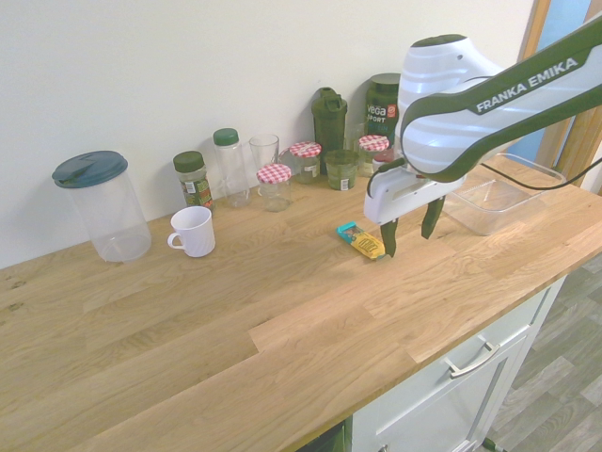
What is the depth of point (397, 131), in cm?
54.3
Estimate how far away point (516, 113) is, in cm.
33.1
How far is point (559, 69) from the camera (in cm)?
29.6
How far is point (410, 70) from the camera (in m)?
0.477
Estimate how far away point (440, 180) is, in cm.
42.1
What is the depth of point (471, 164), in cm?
38.4
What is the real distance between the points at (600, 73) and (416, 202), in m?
0.326
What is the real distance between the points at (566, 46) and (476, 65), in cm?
15.5
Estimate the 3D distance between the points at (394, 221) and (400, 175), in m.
0.086
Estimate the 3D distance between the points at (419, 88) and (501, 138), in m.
0.162
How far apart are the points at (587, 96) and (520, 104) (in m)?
0.047
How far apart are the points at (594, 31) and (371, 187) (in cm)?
30.4
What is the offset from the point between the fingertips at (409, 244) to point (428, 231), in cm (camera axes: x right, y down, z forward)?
3.5, -2.4, 0.2
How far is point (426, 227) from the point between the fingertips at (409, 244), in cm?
4.5
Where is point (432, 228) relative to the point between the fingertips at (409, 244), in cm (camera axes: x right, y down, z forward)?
3.9, -3.0, -0.7
